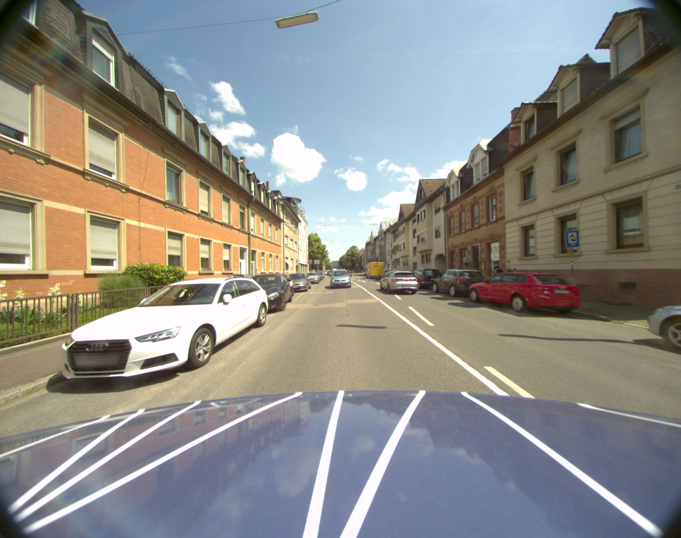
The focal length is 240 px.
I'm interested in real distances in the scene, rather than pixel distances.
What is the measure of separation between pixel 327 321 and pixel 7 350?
21.9ft

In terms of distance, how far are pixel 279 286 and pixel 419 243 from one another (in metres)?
26.4

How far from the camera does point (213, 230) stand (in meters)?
14.8

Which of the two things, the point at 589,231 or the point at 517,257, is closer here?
the point at 589,231

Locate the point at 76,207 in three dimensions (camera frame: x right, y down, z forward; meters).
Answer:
(-8.30, -2.01, 7.47)

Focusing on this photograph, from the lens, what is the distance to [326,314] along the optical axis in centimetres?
903

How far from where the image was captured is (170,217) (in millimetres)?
11353

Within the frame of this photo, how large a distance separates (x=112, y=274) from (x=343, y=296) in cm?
1046

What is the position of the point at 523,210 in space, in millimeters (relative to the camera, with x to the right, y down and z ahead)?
(10545, -3544, 13865)

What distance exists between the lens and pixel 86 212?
7.78m

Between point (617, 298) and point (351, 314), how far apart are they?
1013 centimetres

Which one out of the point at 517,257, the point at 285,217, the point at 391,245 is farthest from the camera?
the point at 391,245

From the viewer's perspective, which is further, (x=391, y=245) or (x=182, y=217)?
(x=391, y=245)

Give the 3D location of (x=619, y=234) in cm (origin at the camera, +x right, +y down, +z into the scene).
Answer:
(1073, -144, 923)

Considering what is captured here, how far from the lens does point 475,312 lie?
9.22 meters

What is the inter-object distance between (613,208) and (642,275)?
2.73m

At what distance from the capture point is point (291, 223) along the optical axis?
36794 mm

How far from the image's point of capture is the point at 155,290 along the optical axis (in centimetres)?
874

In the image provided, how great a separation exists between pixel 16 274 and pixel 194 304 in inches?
208

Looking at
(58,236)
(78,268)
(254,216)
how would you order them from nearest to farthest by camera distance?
(58,236) → (78,268) → (254,216)

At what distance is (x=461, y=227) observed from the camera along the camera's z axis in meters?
21.7

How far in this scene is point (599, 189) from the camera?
9.67 m

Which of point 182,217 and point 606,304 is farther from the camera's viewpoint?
point 182,217
